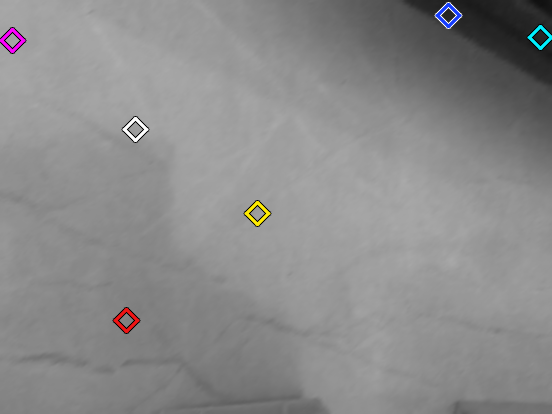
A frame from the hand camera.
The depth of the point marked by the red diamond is 9.6cm.
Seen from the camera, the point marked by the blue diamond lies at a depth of 8.7cm.
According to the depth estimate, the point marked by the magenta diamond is 9.0cm from the camera.
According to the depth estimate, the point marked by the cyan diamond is 8.7cm from the camera.
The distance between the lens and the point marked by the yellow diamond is 10.4cm.
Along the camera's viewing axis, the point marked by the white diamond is 9.6cm out.
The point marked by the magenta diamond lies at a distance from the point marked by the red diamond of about 5.1cm.
